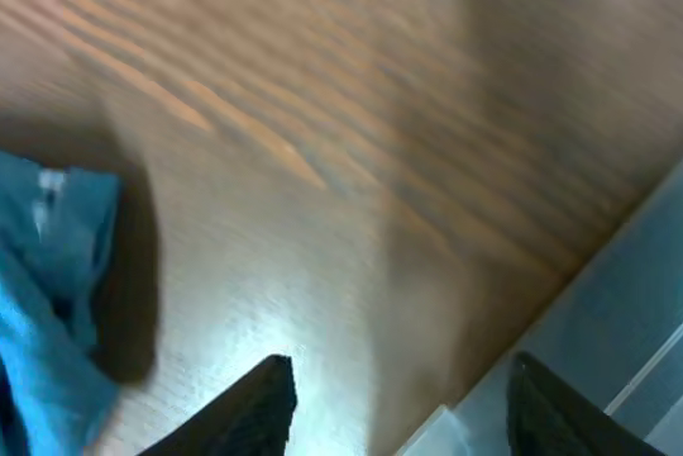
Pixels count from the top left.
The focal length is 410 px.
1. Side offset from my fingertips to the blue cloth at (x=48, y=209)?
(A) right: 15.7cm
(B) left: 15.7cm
B
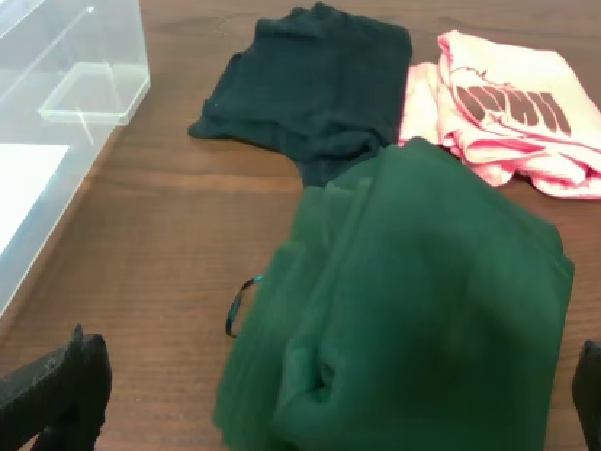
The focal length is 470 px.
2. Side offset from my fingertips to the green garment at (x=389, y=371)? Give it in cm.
right: 1.7cm
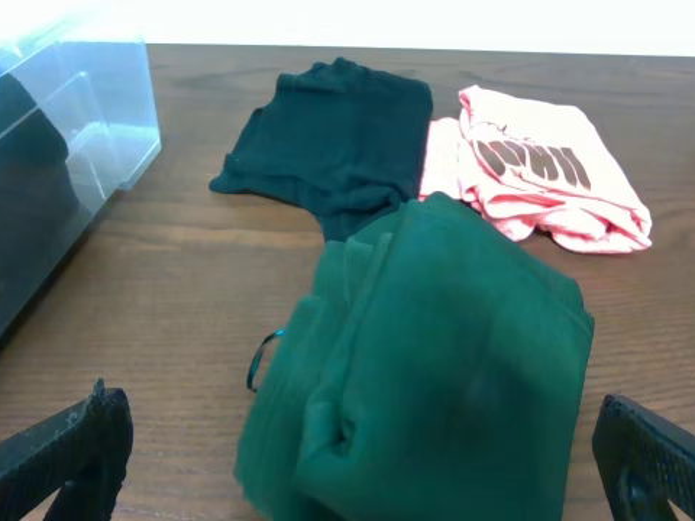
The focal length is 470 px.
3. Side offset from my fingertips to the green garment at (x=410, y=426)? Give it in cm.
right: 1.7cm
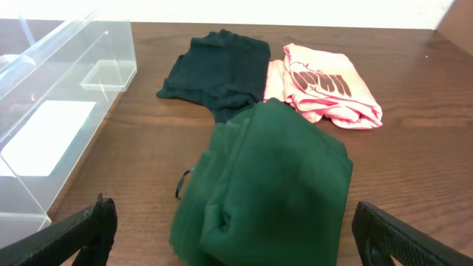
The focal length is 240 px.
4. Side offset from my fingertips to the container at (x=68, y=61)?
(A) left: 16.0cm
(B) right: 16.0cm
A
